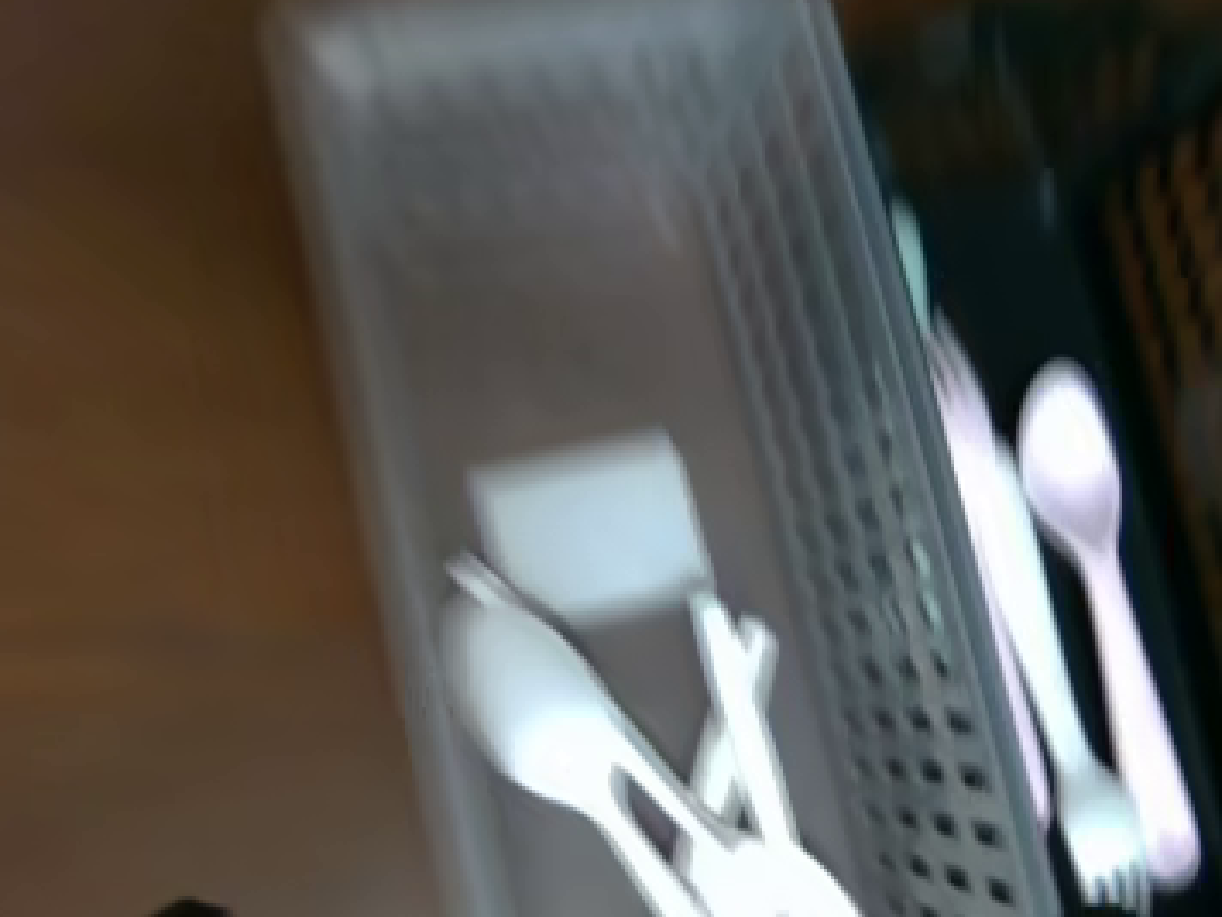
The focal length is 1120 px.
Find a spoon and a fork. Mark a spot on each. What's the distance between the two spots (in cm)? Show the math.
Spoon: pixel (1072, 465), depth ≈ 34.4 cm
Fork: pixel (1100, 825), depth ≈ 33.5 cm
Difference in the image plane ≈ 11.0 cm
Depth difference = 34.4 - 33.5 = 0.9 cm
Straight-line distance = √(difference in the image plane² + depth difference²) = √(11.0² + 0.9²) = 11.0 cm
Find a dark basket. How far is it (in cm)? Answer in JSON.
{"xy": [1079, 118], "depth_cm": 32.7}
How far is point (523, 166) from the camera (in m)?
0.311
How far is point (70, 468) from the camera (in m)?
0.303
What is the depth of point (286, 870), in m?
0.302
